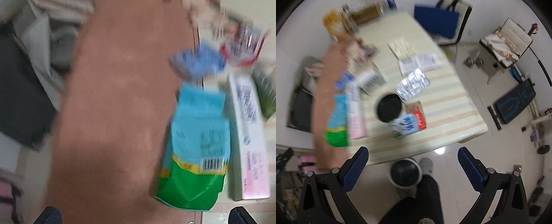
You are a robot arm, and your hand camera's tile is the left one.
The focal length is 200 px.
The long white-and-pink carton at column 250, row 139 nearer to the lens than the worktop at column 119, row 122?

Yes

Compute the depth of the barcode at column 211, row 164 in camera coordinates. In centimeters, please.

21.7 cm

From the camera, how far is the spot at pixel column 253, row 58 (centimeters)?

33.7 cm

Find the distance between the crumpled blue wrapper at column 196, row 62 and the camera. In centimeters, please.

33.2 cm

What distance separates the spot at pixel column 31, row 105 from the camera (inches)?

41.1 in

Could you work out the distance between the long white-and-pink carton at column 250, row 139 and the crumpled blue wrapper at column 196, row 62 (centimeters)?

16.1 cm

